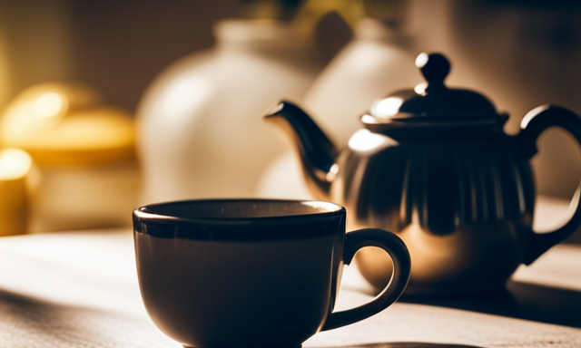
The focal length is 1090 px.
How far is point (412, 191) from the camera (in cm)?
58.9
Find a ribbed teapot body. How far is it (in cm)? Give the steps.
Pixel: (440, 206)
Edge pixels: (337, 173), (526, 233)
Apparent size = sqrt((526 - 337)^2 + (233 - 173)^2) = 198 px
Real size: about 10.8 cm
Depth = focal length * real size / apparent size = 1090 * 10.8 / 198 = 59.5 cm
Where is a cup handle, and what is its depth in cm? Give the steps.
Pixel: (391, 286)
Edge pixels: (355, 322), (390, 233)
Apparent size = sqrt((390 - 355)^2 + (322 - 233)^2) = 96 px
Real size: about 4.3 cm
Depth = focal length * real size / apparent size = 1090 * 4.3 / 96 = 48.8 cm
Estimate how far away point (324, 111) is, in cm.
95.5
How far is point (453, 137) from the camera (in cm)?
60.0
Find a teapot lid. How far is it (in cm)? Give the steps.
Pixel: (432, 104)
Edge pixels: (361, 117), (507, 115)
Apparent size = sqrt((507 - 361)^2 + (117 - 115)^2) = 146 px
Real size: about 8.1 cm
Depth = focal length * real size / apparent size = 1090 * 8.1 / 146 = 60.5 cm
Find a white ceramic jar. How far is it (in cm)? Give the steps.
Pixel: (220, 112)
Edge pixels: (147, 201), (289, 25)
Apparent size = sqrt((289 - 147)^2 + (201 - 25)^2) = 226 px
Real size: about 23.2 cm
Depth = focal length * real size / apparent size = 1090 * 23.2 / 226 = 111.9 cm
